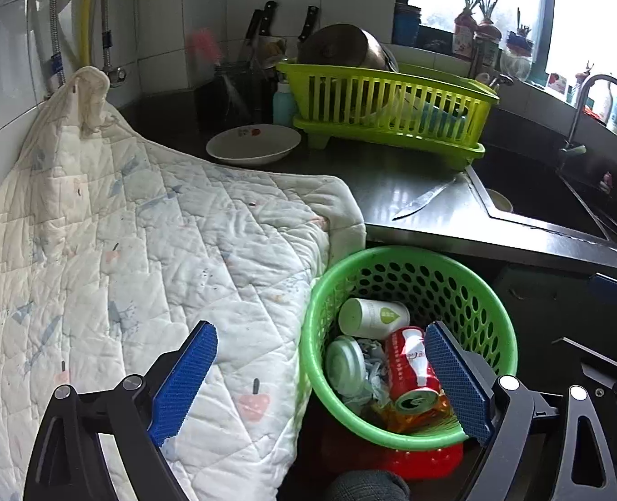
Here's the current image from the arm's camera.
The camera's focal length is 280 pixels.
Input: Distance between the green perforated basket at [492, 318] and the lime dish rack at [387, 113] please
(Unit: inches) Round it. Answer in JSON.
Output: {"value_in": 15}
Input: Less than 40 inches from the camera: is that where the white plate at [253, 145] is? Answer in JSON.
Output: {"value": true}
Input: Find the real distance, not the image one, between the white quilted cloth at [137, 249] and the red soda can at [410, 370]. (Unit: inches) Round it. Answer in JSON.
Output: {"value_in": 14}
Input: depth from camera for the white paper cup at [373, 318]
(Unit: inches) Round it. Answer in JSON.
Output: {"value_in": 14}
